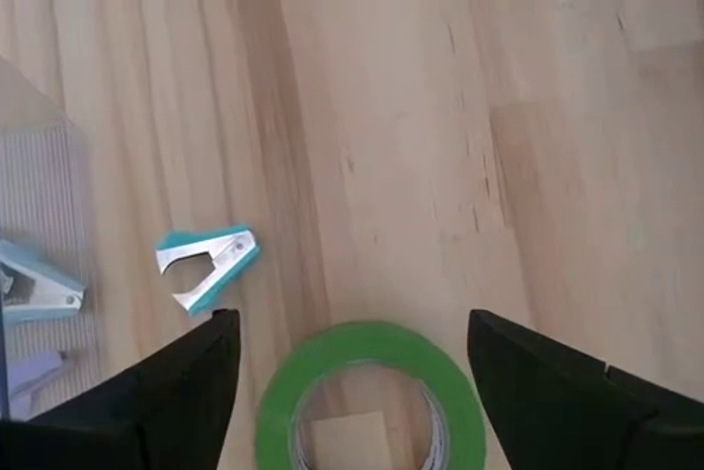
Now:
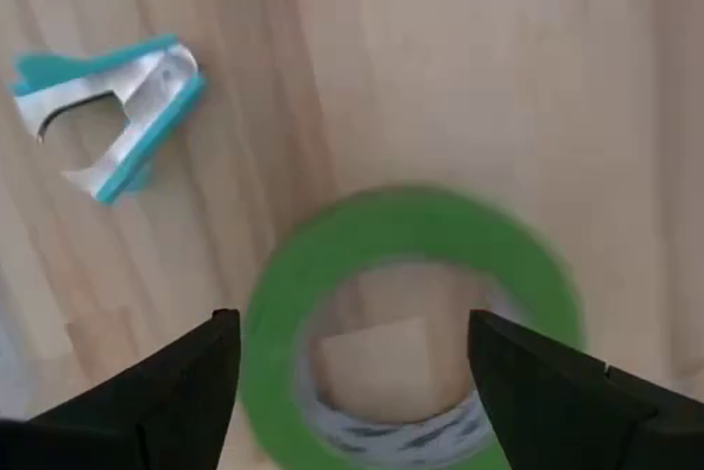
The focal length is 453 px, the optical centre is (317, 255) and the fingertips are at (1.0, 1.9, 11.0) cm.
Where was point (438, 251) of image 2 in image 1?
[391, 363]
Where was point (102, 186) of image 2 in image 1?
[193, 303]
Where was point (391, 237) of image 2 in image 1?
[360, 349]
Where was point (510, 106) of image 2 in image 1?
[437, 278]
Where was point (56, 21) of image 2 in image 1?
[181, 214]
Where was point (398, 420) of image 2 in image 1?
out of view
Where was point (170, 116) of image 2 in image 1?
[239, 267]
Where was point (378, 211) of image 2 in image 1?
[353, 333]
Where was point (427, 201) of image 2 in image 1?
[382, 329]
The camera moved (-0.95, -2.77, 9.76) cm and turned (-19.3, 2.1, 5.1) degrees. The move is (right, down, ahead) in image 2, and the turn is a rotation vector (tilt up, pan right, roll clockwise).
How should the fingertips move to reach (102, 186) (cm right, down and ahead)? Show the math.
Match in image 1: (193, 303)
Lens distortion: small
Corrected for the turn = (193, 303) rotated by (19.3, -2.1, -5.1) degrees = (170, 160)
Shift in x = 170 - 102 = 68 px
Pixels from centre = 170 - 317 = -147 px
Depth = (focal length · move right - pixels from centre · move ahead) / shift = (453 · (-0.95) - (-147) · 9.76) / 68 = (-430.35 - (-1434.72)) / 68 = 1004.37 / 68 = 14.8 cm
Right of the camera = (x - centre x) · depth / focal length = (102 - 317) · 14.8 / 453 = -7.0 cm
Down from the camera = (y - centre y) · depth / focal length = (186 - 255) · 14.8 / 453 = -2.3 cm
Offset = (right, down, depth) - fingertips = (-7.0, -2.3, 14.8) - (1.0, 1.9, 11.0) = (-8.0, -4.2, 3.8) cm
Between the fingers? no
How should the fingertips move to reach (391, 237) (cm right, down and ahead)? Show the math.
Match in image 1: (360, 349)
Lens distortion: small
Corrected for the turn = (360, 349) rotated by (19.3, -2.1, -5.1) degrees = (344, 191)
Shift in x = 344 - 391 = -47 px
Pixels from centre = 344 - 317 = 27 px
Depth = (focal length · move right - pixels from centre · move ahead) / shift = (453 · (-0.95) - 27 · 9.76) / (-47) = (-430.35 - 263.52) / (-47) = -693.87 / (-47) = 14.8 cm
Right of the camera = (x - centre x) · depth / focal length = (391 - 317) · 14.8 / 453 = 2.4 cm
Down from the camera = (y - centre y) · depth / focal length = (237 - 255) · 14.8 / 453 = -0.6 cm
Offset = (right, down, depth) - fingertips = (2.4, -0.6, 14.8) - (1.0, 1.9, 11.0) = (1.4, -2.5, 3.8) cm
Between the fingers? no
